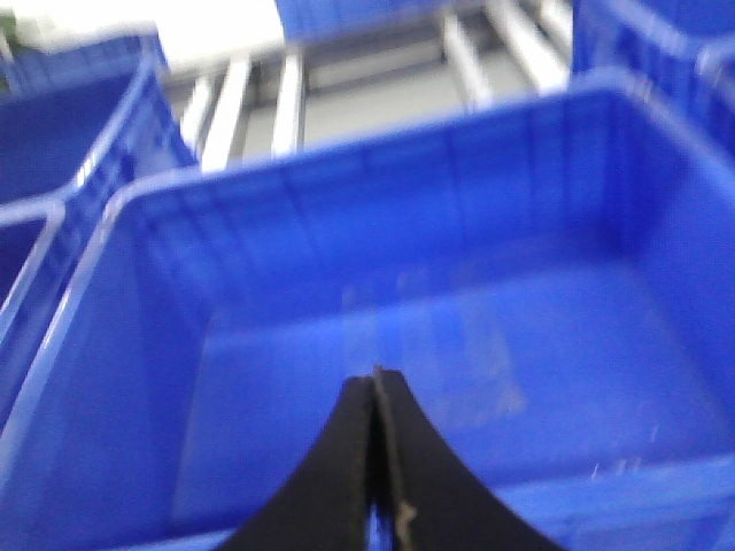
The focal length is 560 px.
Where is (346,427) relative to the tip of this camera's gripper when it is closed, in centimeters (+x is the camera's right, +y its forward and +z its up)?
(-0.6, -2.6, 0.6)

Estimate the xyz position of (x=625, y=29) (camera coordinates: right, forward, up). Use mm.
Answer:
(248, 542, 221)

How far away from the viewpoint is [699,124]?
445 millimetres

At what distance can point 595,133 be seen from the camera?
18.29 inches

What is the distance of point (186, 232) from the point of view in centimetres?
51.1

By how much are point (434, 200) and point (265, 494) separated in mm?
276

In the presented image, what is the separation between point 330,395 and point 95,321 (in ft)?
0.638

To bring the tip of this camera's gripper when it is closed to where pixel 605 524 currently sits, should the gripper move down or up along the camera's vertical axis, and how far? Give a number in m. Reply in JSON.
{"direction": "down", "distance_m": 0.073}

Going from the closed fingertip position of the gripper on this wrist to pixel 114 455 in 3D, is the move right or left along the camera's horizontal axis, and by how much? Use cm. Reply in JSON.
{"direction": "left", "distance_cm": 17.0}

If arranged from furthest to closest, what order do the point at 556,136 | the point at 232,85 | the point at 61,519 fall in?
1. the point at 232,85
2. the point at 556,136
3. the point at 61,519

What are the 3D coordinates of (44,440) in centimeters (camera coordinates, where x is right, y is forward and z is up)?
(-18.3, 32.6, -10.2)

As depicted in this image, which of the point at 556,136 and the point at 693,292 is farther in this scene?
the point at 556,136

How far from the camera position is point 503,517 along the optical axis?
67 millimetres

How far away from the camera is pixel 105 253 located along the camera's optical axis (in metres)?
0.430

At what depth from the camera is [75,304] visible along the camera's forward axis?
0.389m

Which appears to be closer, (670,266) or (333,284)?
(670,266)

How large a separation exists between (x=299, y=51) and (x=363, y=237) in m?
0.700

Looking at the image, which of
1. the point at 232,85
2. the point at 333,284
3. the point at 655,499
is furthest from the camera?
the point at 232,85

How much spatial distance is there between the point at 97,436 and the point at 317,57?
900mm

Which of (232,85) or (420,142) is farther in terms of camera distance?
(232,85)

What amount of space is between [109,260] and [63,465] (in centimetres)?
15.5

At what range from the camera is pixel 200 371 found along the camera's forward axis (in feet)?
1.742

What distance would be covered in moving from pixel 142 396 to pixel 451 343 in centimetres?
25.4

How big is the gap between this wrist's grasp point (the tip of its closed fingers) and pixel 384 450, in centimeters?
2.8

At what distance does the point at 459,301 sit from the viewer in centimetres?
52.4

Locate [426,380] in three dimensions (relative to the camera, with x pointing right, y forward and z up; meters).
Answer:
(0.053, 0.477, -0.100)

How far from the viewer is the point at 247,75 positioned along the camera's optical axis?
1.050 m
